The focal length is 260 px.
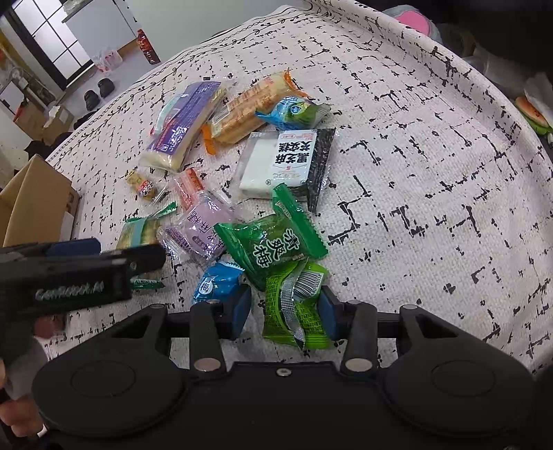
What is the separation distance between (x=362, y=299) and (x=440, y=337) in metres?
0.086

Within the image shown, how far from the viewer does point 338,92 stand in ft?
0.725

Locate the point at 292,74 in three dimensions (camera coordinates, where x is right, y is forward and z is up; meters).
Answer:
(0.010, 0.244, 0.165)

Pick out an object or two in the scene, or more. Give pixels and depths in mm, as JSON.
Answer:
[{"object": "white black-flecked cloth", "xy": [414, 173], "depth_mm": 172}, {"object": "crinkly light-green foil sachet", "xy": [293, 305], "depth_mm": 124}]

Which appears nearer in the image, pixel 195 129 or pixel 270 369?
pixel 270 369

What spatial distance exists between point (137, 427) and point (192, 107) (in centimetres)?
26.6

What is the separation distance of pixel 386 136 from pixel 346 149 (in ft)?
0.118

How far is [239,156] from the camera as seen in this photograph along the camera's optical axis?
229 millimetres

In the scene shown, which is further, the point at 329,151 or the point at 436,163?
the point at 329,151

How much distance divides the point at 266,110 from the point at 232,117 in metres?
0.032

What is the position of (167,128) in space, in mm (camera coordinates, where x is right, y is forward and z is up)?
(-114, 222, 98)

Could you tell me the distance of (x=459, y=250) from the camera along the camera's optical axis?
144 mm

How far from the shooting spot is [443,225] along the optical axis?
15.2cm

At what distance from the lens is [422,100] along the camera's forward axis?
193 millimetres

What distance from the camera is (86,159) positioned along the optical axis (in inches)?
12.33

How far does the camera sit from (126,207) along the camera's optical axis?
239 mm

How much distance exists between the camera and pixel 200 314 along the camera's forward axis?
8.3 cm

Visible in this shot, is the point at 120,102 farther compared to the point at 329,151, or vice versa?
the point at 120,102
